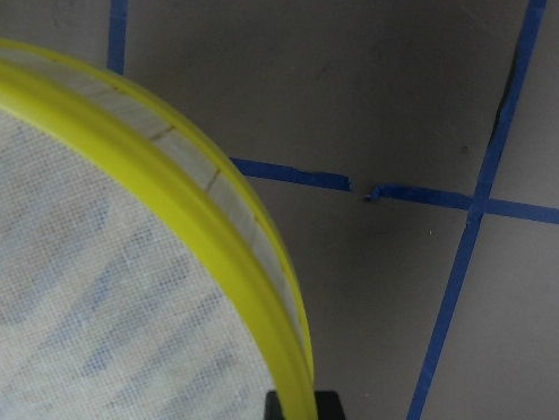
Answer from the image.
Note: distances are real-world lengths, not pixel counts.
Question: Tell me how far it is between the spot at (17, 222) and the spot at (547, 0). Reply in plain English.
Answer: The direct distance between the spot at (17, 222) and the spot at (547, 0) works out to 12 in.

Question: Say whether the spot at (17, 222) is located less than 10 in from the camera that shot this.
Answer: Yes.

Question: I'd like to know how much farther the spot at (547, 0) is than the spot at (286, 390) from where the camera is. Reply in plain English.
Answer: Measured from the camera, the spot at (547, 0) sits behind the spot at (286, 390) by 7 in.

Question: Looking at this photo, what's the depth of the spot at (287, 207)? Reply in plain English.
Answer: From the lens, the spot at (287, 207) is about 13 in away.

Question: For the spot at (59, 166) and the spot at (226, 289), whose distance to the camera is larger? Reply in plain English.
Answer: Measured from the camera, the farther of the spot at (59, 166) and the spot at (226, 289) is the spot at (59, 166).

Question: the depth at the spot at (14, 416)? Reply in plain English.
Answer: The camera sees the spot at (14, 416) at a depth of 7 in.

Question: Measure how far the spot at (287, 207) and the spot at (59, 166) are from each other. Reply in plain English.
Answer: The Euclidean distance from the spot at (287, 207) to the spot at (59, 166) measures 8 in.

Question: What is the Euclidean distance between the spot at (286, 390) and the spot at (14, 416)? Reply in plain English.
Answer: Taking depth into account, the spot at (286, 390) and the spot at (14, 416) are 4 in apart.

